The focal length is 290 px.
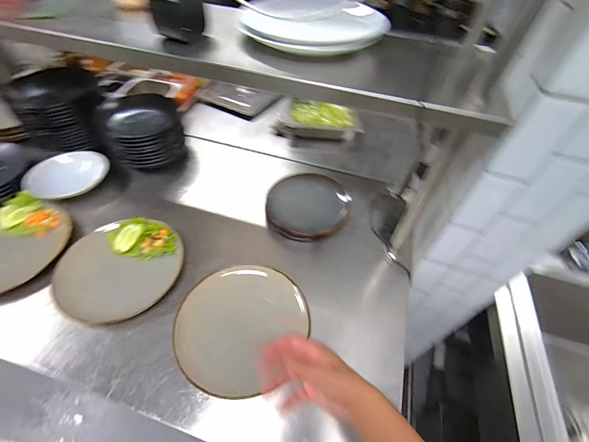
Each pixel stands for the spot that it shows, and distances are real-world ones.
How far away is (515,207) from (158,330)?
695 mm

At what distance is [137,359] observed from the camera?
54.3 cm

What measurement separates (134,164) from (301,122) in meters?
0.55

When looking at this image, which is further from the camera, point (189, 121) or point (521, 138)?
point (189, 121)

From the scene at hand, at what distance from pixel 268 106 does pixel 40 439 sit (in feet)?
5.14

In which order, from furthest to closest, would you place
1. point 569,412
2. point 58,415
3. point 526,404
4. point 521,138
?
1. point 58,415
2. point 569,412
3. point 526,404
4. point 521,138

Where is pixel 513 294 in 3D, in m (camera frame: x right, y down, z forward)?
(0.519, 0.174, 0.677)

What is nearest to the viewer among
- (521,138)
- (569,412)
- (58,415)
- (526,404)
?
(521,138)

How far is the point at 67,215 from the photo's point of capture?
28.75 inches

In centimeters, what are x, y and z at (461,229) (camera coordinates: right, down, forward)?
(31.8, 1.7, 54.2)

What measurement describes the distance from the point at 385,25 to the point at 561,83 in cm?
29.9

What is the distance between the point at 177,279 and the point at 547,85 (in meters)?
0.71

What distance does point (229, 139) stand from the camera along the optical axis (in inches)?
39.37

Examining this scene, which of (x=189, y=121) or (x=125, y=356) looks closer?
(x=125, y=356)

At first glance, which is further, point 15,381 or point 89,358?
point 15,381

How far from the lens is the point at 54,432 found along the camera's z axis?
1.11m

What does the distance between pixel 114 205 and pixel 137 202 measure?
0.06 metres

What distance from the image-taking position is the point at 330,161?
943mm

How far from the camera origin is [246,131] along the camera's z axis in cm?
105.5

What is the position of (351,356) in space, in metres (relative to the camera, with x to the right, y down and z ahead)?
(0.118, 0.277, 0.585)

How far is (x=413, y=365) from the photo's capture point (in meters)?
1.16

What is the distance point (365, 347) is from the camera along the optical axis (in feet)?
1.93

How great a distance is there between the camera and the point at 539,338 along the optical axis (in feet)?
2.02
